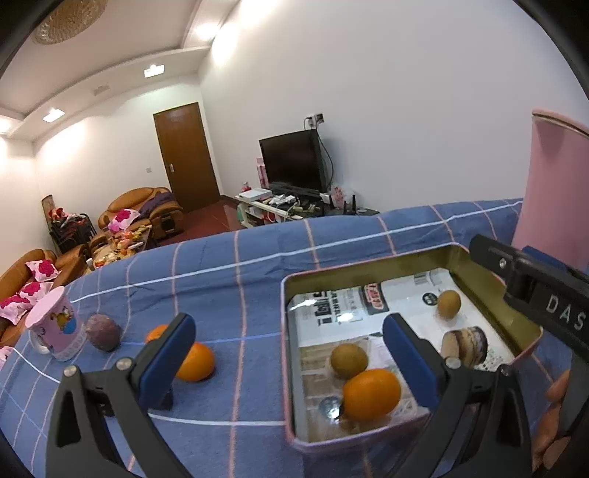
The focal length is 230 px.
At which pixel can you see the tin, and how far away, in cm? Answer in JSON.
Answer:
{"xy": [285, 331], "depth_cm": 15.9}

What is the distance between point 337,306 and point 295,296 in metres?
0.044

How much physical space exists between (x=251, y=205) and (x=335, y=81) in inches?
55.55

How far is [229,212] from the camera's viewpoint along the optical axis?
3572 mm

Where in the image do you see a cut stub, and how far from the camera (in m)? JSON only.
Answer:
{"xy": [466, 346], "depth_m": 0.114}

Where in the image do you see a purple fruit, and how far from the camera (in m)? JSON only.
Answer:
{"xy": [104, 331], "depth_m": 0.195}

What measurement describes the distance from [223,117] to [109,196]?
2.481 metres

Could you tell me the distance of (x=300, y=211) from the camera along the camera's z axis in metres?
1.480

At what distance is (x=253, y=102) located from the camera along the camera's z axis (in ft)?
6.695

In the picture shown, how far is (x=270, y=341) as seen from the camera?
20.6cm

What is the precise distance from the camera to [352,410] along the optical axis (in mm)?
113

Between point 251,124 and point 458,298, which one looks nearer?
point 458,298

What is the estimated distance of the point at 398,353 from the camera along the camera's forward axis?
8.5 centimetres

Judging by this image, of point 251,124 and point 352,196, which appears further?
point 251,124

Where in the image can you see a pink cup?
(55, 329)

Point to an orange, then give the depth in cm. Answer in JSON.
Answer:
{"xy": [197, 361], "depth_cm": 16.6}

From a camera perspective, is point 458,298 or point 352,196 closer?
point 458,298

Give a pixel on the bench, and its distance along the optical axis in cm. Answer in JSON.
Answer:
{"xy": [228, 265], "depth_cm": 26.2}

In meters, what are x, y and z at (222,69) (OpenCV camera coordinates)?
(-0.922, -2.551, 2.293)

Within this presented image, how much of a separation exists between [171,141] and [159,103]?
33.53 inches

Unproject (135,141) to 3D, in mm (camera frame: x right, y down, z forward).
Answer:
(-2770, -2001, 3020)

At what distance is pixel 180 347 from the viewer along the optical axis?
86 millimetres

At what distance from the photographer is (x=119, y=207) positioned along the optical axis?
9.476 feet
